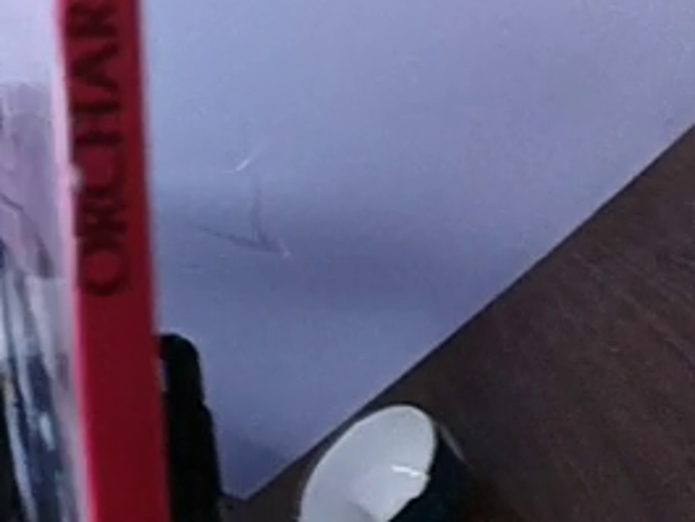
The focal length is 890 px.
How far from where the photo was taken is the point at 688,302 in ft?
1.858

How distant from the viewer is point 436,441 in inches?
21.42

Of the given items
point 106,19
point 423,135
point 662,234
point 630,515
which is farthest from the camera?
point 423,135

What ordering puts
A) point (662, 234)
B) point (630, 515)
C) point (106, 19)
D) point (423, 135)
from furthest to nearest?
point (423, 135), point (662, 234), point (630, 515), point (106, 19)

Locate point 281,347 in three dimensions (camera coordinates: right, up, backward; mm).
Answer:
(-57, -75, -774)

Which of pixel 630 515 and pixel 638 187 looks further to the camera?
pixel 638 187

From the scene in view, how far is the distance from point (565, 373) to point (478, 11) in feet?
0.959

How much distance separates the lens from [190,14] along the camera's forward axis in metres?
0.656

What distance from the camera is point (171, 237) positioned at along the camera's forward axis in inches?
28.47

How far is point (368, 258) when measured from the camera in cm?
75.6

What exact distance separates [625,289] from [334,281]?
25.2 cm

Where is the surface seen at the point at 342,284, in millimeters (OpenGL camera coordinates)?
(-5, -20, -762)

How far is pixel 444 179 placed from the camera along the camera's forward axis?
740 millimetres

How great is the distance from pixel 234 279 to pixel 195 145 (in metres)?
0.120

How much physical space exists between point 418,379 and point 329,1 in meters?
0.309

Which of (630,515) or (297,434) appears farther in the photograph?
(297,434)

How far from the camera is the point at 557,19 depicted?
2.317 feet

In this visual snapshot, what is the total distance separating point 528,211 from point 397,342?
0.535 ft

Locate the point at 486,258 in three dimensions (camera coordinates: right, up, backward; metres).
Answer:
(0.121, 0.003, -0.771)

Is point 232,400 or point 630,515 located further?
point 232,400

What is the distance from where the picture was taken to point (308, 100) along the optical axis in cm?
69.8

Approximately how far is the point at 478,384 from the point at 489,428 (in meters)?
0.053

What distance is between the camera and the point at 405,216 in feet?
2.449
